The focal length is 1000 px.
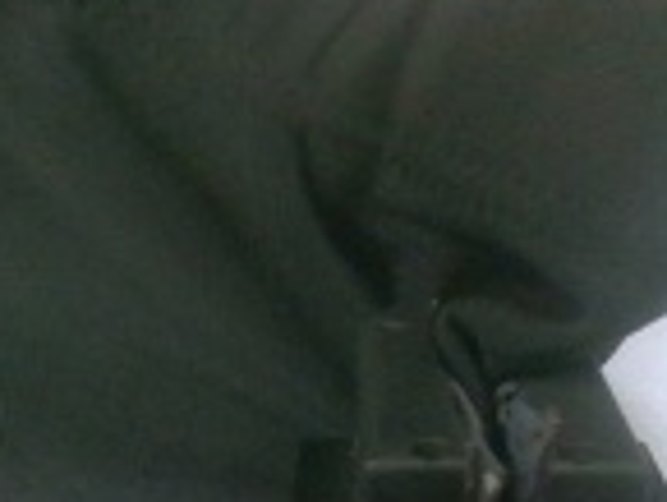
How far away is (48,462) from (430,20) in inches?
3.30

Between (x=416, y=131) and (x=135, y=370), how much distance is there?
51 millimetres

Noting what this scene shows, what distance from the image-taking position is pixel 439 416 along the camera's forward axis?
84 millimetres

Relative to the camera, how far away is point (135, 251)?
5.95 inches

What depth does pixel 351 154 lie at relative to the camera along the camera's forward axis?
0.463ft

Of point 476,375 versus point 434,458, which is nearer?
point 434,458

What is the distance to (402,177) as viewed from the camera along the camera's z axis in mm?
133

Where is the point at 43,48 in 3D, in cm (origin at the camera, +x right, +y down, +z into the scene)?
(-4.7, -3.3, 16.9)

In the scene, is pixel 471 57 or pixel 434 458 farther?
pixel 471 57

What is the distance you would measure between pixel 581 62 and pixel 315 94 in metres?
0.040

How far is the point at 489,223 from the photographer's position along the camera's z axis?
0.122 m

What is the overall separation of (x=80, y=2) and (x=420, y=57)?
61 mm

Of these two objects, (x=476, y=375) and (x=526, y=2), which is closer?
(x=476, y=375)

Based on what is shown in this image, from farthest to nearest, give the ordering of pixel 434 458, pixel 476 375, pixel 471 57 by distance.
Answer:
pixel 471 57 > pixel 476 375 > pixel 434 458

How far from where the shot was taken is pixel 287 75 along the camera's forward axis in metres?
0.155

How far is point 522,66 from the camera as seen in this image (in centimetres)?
13.6

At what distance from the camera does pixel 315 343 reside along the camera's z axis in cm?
13.7

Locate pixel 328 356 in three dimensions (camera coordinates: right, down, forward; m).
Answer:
(-0.001, 0.014, 0.136)

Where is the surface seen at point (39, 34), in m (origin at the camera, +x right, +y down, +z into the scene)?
(-0.048, -0.035, 0.170)

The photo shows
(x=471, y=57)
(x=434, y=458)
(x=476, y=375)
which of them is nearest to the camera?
(x=434, y=458)

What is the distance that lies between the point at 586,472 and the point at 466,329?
3.3cm

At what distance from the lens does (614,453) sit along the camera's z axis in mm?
78
